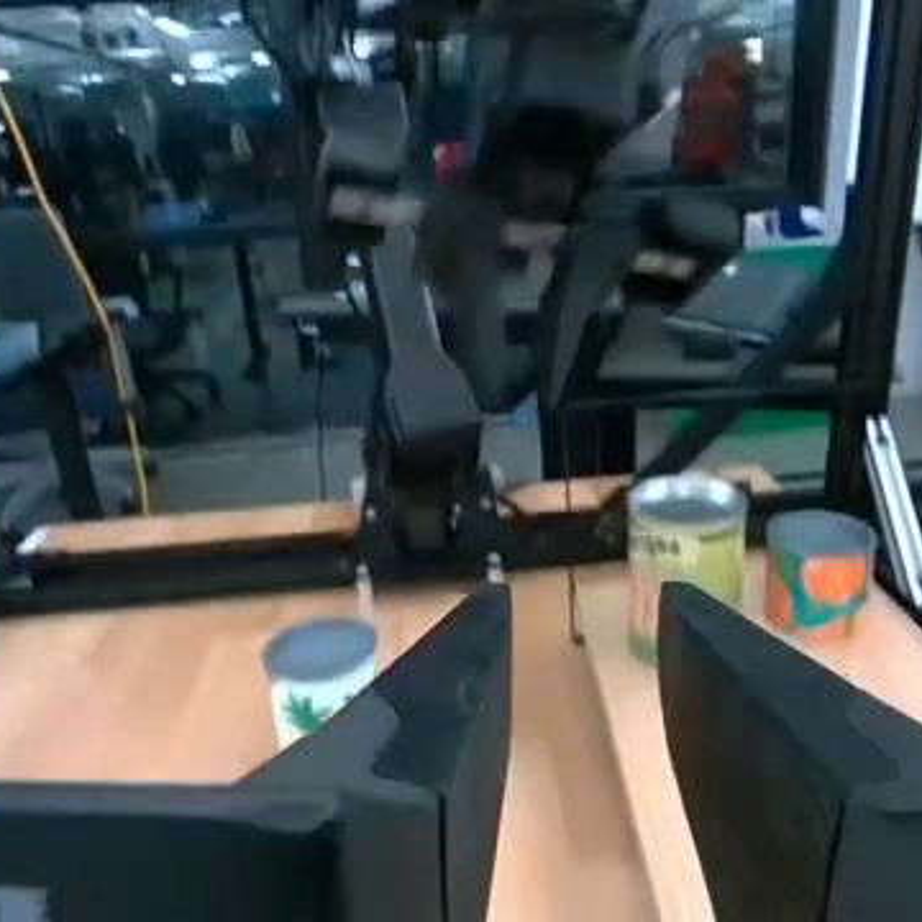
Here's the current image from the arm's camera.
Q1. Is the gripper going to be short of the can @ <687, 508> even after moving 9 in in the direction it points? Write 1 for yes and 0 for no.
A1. 1

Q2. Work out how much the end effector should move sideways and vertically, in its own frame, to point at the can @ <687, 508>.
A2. right 3.7 in, down 5.0 in

